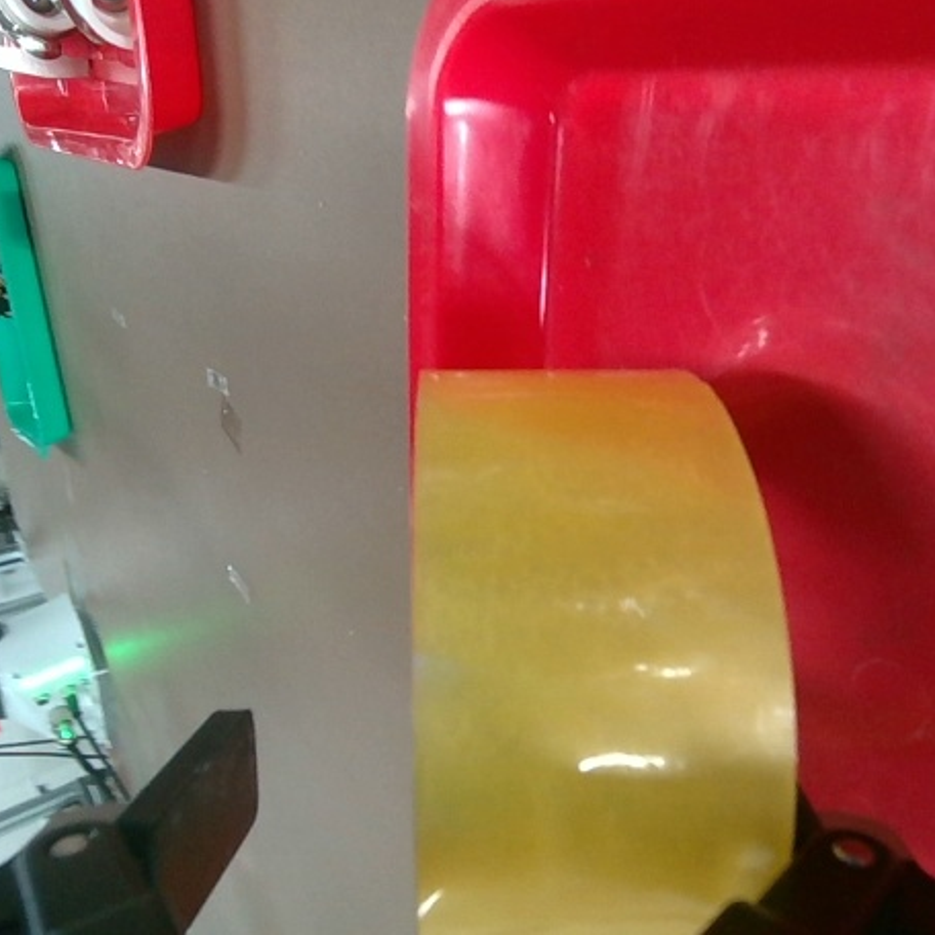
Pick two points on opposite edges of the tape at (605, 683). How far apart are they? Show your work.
Real span ~ 5.1 cm
Edges: (417, 654), (788, 654)
Span in pixels = 788 - 417 = 371 px
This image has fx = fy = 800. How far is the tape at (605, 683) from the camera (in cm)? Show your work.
Distance = focal length * real span / span in pixels = 800 * 5.1 / 371 = 11.0 cm
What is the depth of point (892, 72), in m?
0.132
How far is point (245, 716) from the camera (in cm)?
14.7
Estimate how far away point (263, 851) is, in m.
0.590
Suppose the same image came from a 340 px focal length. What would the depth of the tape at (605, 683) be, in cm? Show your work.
Distance = focal length * real span / span in pixels = 340 * 5.1 / 371 = 4.7 cm
